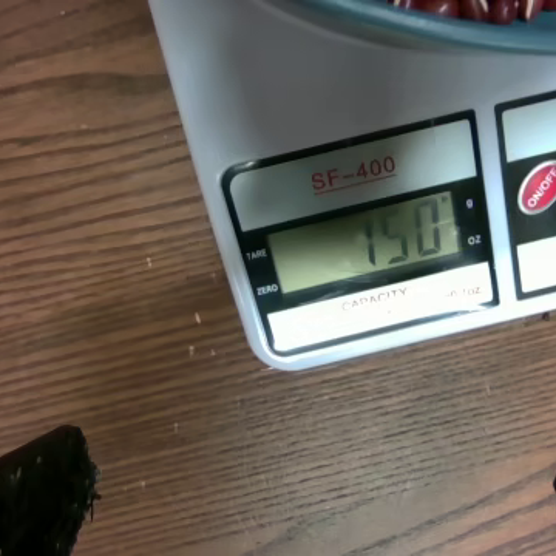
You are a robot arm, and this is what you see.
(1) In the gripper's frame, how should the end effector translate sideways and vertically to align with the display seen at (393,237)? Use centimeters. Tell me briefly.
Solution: Shift 1.6 centimeters right and 2.2 centimeters up.
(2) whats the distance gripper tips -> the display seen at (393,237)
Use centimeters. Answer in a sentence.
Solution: Right now, the display seen at (393,237) is 6.6 centimeters from the gripper tips.
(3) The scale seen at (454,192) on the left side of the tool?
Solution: no
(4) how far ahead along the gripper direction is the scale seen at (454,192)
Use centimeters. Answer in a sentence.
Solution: Ignoring sideways offset, the scale seen at (454,192) is ahead of the fingertips along the tool axis by 6.3 centimeters.
